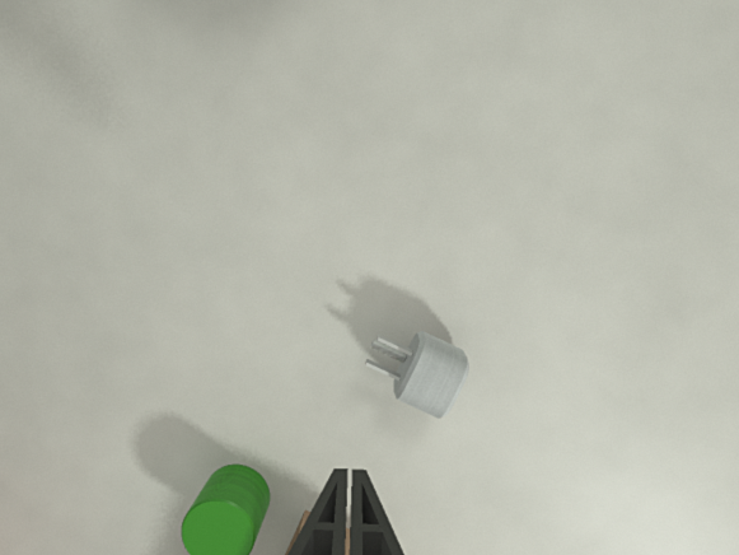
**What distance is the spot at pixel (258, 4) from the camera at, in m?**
0.255 m

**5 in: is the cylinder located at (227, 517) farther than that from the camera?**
Yes

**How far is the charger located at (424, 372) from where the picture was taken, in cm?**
24.1 cm

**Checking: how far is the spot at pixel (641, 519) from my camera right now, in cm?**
28.3 cm

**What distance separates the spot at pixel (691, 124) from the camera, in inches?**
10.1 in

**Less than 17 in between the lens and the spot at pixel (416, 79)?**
Yes

